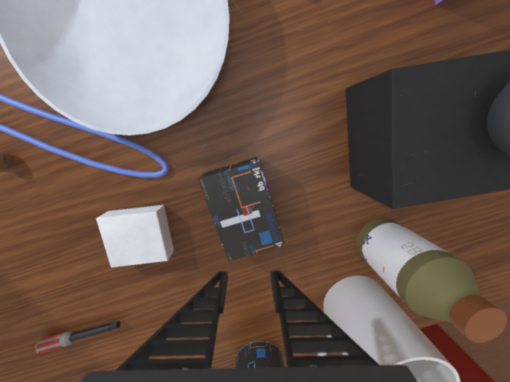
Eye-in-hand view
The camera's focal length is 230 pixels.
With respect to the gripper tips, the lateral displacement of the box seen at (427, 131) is 0.137 m to the right.
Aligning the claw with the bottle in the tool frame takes 0.147 m to the right and 0.042 m down.
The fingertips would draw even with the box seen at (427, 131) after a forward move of 0.069 m.
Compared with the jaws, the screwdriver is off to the left.
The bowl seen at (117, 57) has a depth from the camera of 0.218 m.
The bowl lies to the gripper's left.
